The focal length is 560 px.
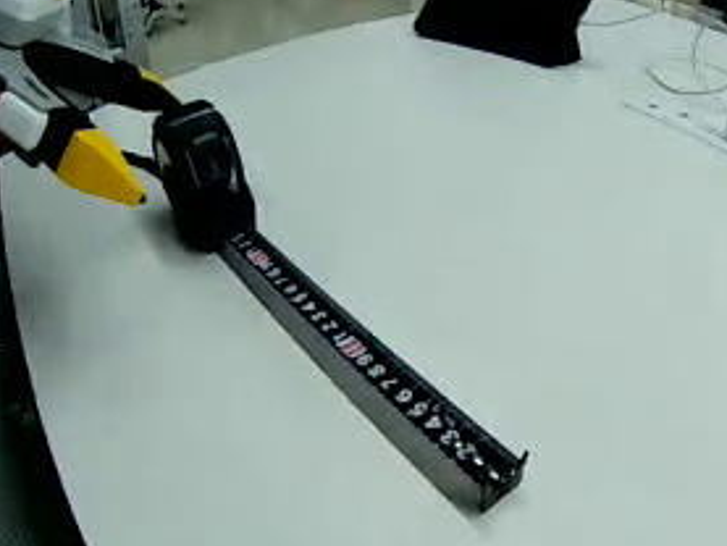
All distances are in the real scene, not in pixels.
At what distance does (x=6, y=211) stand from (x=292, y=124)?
0.292 meters

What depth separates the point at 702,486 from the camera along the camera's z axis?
19.8cm

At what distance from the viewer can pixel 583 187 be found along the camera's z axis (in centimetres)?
39.3

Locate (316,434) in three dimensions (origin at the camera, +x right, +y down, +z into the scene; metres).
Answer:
(-0.022, 0.072, 0.244)

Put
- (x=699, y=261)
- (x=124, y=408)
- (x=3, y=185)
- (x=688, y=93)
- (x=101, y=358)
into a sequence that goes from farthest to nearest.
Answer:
(x=688, y=93), (x=3, y=185), (x=699, y=261), (x=101, y=358), (x=124, y=408)

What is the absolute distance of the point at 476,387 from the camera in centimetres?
25.7

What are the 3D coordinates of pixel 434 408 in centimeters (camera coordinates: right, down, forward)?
(3.0, 5.8, 23.3)

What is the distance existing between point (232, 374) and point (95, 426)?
0.258ft

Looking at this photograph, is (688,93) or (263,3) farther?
(263,3)

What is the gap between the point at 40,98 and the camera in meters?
0.258

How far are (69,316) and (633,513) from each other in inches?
13.27

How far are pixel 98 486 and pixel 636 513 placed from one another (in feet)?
0.793

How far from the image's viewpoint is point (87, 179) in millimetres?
260

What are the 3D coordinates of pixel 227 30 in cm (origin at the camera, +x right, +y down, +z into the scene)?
(-102.8, -177.7, 372.9)

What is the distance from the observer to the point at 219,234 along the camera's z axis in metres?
0.352

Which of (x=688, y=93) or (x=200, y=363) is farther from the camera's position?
(x=688, y=93)

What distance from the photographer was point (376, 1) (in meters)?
4.117

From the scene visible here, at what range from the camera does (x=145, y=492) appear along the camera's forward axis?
0.225 m

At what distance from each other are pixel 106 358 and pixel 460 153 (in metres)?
0.305

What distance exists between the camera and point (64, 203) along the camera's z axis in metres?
0.447

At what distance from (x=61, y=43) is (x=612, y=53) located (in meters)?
0.671

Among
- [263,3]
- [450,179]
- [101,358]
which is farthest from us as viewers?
[263,3]

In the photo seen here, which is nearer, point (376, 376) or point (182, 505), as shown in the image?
point (182, 505)
